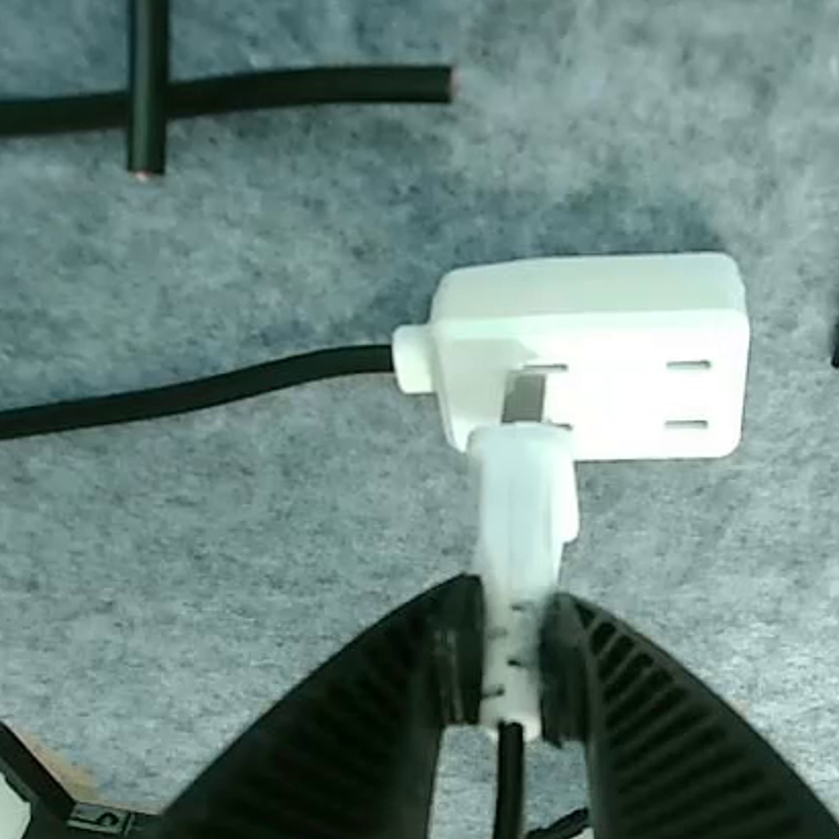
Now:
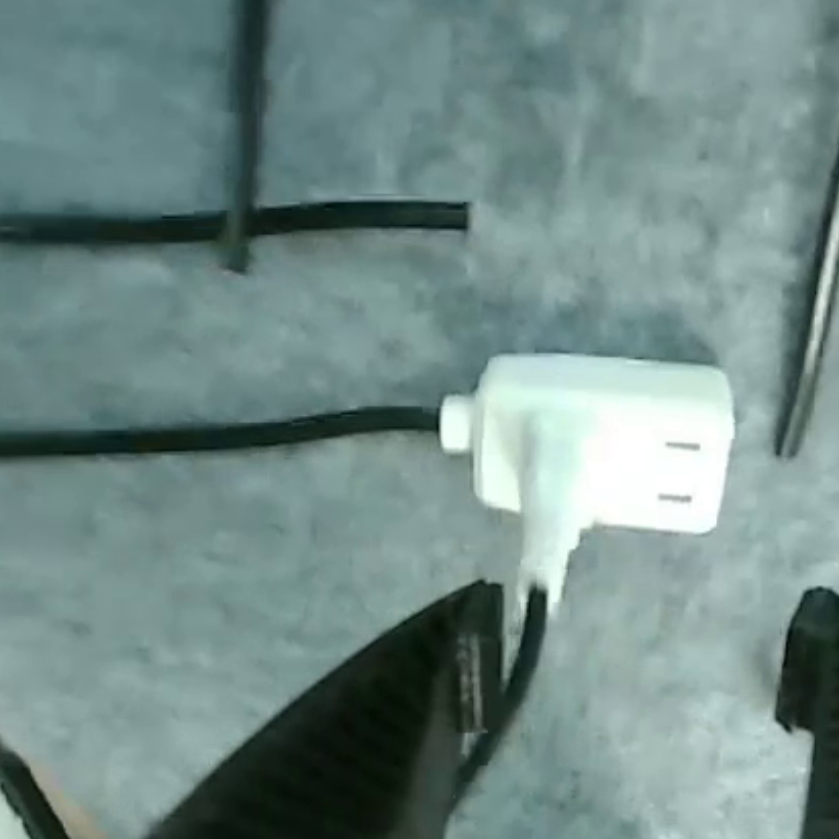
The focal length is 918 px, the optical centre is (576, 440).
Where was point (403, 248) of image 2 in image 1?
[369, 126]
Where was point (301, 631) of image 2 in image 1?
[284, 578]
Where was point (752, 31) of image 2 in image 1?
out of view
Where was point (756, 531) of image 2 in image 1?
[808, 452]
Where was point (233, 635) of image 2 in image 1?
[211, 585]
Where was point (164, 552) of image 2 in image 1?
[119, 500]
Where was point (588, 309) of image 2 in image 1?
[607, 195]
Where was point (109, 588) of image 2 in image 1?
[62, 541]
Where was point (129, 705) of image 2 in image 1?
[105, 660]
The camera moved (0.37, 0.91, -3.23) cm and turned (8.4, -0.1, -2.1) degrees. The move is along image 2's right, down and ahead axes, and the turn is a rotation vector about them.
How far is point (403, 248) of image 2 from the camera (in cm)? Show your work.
Same point in image 1: (369, 126)
Lens distortion: small
Corrected for the turn = (369, 126) rotated by (-8.4, 0.1, 2.1) degrees = (387, 263)
Shift in x = 387 - 403 = -16 px
Pixels from centre = 387 - 576 = -189 px
Depth = (focal length * move right - pixels from centre * move ahead) / shift = (918 * 0.37 - (-189) * (-3.23)) / (-16) = (339.66 - 610.47) / (-16) = -270.81 / (-16) = 16.9 cm
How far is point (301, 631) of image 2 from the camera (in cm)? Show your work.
Same point in image 1: (284, 578)
Lens distortion: small
Corrected for the turn = (284, 578) rotated by (-8.4, 0.1, 2.1) degrees = (269, 708)
Shift in y = 708 - 631 = 77 px
Pixels from centre = 708 - 440 = 268 px
Depth = (focal length * move down - pixels from centre * move ahead) / shift = (918 * 0.91 - 268 * (-3.23)) / 77 = (835.38 - (-865.64)) / 77 = 1701.02 / 77 = 22.1 cm
